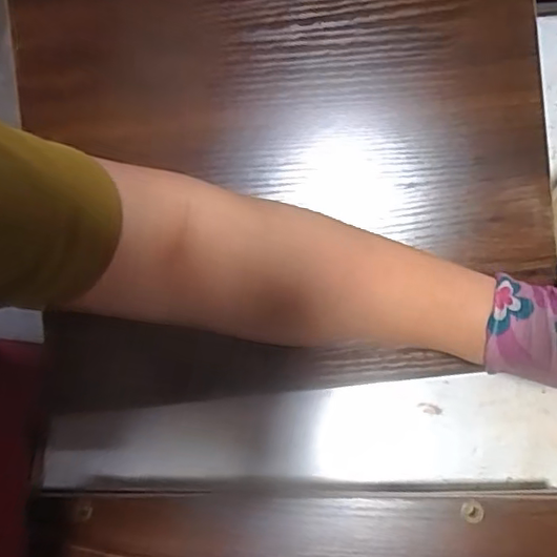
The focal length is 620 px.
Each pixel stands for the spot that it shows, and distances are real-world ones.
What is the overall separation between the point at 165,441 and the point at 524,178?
30.5 cm

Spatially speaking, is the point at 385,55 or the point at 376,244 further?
the point at 385,55

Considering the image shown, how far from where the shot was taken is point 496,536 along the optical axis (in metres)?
0.35

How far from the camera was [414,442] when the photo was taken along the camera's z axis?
425 mm

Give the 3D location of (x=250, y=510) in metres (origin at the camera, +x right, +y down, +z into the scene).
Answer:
(-0.015, 0.134, 0.367)

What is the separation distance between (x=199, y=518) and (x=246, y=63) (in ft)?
0.94

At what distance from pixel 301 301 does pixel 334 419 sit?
0.457 ft

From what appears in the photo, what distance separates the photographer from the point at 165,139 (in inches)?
17.23

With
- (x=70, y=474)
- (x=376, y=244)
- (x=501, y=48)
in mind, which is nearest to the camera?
(x=376, y=244)

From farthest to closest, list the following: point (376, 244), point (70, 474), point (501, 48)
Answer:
point (70, 474) > point (501, 48) > point (376, 244)

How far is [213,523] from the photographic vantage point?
0.36 meters

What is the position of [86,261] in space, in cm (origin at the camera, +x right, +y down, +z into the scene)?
(-8.2, -0.8, 28.1)

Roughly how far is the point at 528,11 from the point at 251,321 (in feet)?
0.91

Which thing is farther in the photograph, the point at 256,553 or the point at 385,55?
the point at 385,55

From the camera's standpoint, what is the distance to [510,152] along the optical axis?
0.40 m

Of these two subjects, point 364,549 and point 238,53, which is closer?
point 364,549

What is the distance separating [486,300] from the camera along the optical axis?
326 millimetres

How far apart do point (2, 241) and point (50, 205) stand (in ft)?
0.08

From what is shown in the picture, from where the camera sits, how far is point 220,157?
0.43 m

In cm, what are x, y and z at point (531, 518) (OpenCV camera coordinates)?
(14.5, 13.8, 34.6)

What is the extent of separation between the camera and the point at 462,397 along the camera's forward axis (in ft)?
1.40

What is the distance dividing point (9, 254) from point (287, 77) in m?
0.23

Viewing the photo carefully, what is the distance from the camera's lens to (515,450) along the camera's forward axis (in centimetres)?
41.6
